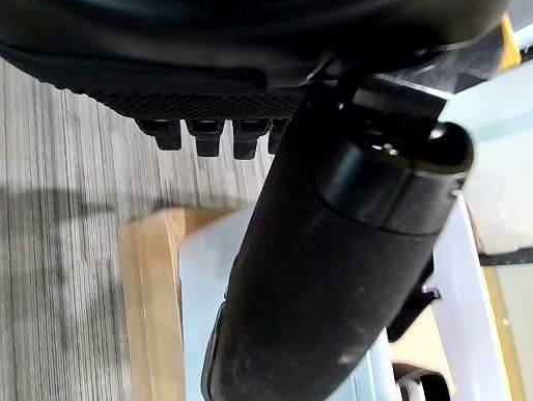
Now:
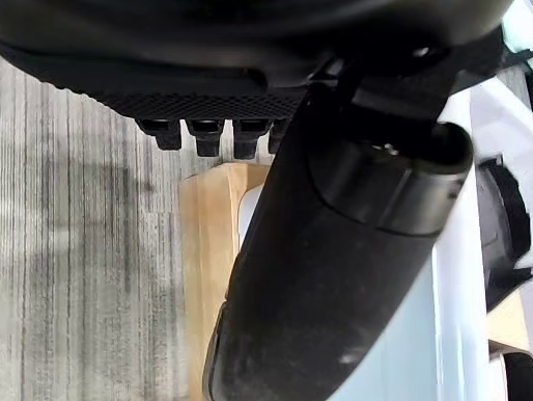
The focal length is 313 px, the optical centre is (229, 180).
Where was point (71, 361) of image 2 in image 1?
out of view
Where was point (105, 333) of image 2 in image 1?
[41, 400]
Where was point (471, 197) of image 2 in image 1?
hidden
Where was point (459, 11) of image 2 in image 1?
on the gripper
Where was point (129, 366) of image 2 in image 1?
out of view
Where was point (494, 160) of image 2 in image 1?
hidden
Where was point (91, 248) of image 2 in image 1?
[21, 309]
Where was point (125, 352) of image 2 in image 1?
out of view
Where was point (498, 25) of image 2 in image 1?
on the gripper
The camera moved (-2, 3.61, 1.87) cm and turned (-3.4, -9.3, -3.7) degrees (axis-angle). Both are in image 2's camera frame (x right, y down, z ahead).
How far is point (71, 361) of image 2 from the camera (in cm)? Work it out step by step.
Match in image 1: out of view, so can't triangulate
Depth ≈ 48.6 cm
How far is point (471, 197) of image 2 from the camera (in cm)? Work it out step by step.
Match in image 1: hidden, so can't triangulate
Depth ≈ 21.0 cm
